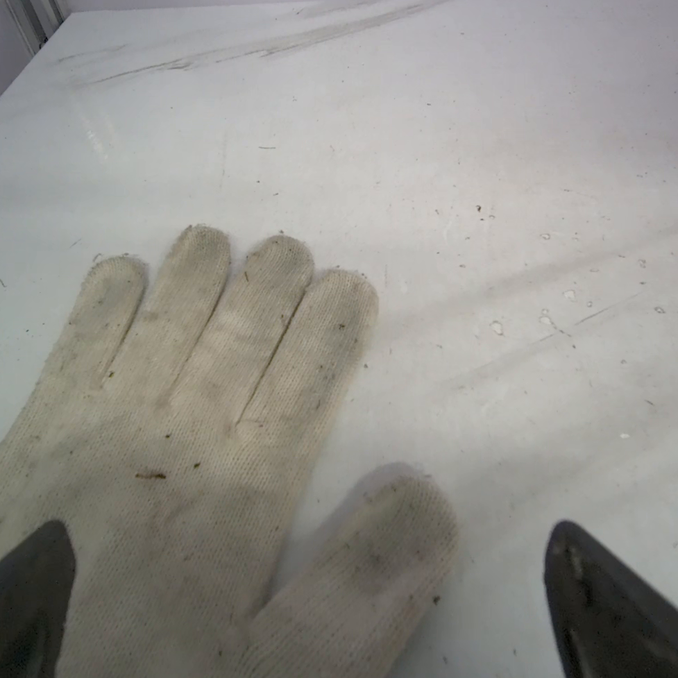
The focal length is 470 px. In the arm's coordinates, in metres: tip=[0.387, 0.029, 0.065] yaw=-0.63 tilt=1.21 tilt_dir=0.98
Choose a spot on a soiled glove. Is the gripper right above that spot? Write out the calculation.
Soiled glove: at (161, 444)
Going straight down, the gripper lands at: (323, 596)
Offset right in the image ≈ -0.053 m
Offset up in the image ≈ 0.042 m
Image right, in the arm's axes = (cos(yaw), sin(yaw)) = (cos(-0.63), sin(-0.63)) = (0.808, -0.589)
Image up, in the arm's axes = (-sin(yaw), cos(yaw)) = (0.589, 0.808)
Move = offset right × image right + offset up × image up = -0.053 × (0.808, -0.589) + 0.042 × (0.589, 0.808) = (-0.018, 0.065) m
New position = tip + move = (0.387, 0.029) + (-0.018, 0.065) = (0.369, 0.094) m
Distance to move = √((-0.018)² + 0.065²) = 0.067 m
Lined up (within 0.02 m)? 0.067 ≥ 0.02, so no
